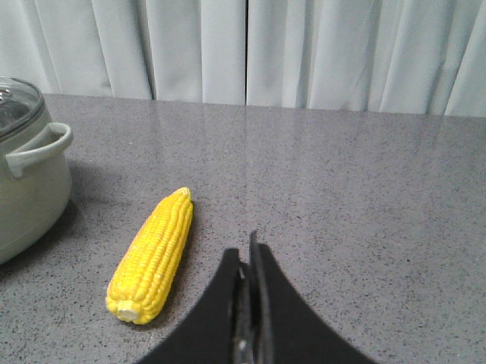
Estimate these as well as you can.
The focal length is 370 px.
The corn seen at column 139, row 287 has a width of 4.8 centimeters.
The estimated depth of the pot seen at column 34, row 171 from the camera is 36.7 centimeters.
